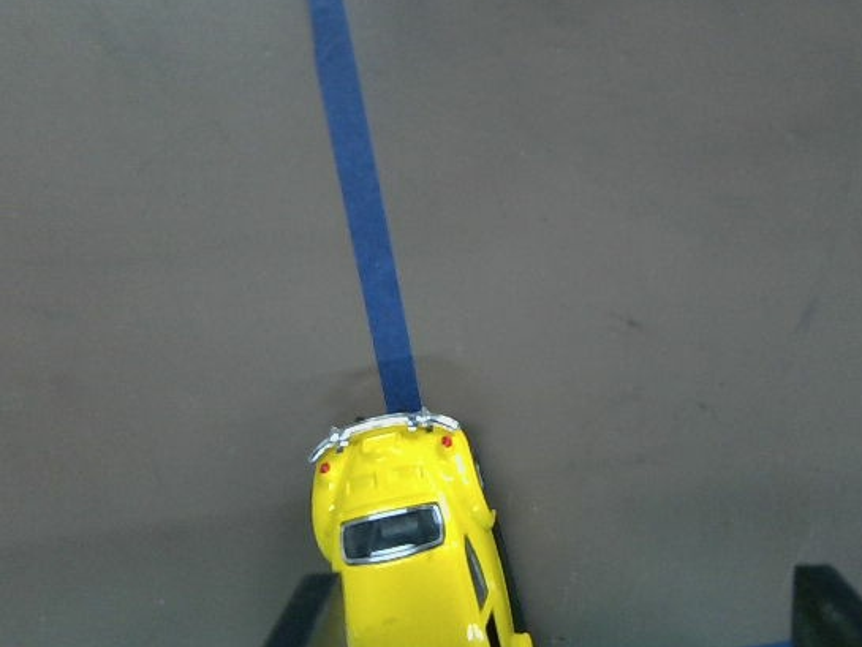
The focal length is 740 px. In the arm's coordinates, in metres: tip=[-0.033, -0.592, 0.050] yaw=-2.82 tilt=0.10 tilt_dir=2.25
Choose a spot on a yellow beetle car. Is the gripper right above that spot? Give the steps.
Yellow beetle car: pixel (402, 516)
Going straight down, the gripper lands at: (543, 480)
Error right in the picture ≈ -0.037 m
Error up in the picture ≈ 0.006 m, ignoring height (the point only appears below the landing spot because of the viewpoint)
Picture right, in the arm's axes = (cos(yaw), sin(yaw)) = (cos(-2.82), sin(-2.82)) = (-0.949, -0.316)
Picture up, in the arm's axes = (-sin(yaw), cos(yaw)) = (0.316, -0.949)
Move = error right × picture right + error up × picture up = -0.037 × (-0.949, -0.316) + 0.006 × (0.316, -0.949) = (0.037, 0.006) m
Goal = tip + move = (-0.033, -0.592) + (0.037, 0.006) = (0.004, -0.586) m
Length of the move = √(0.037² + 0.006²) = 0.037 m
Lined up (within 0.02 m)? 0.037 ≥ 0.02, so no
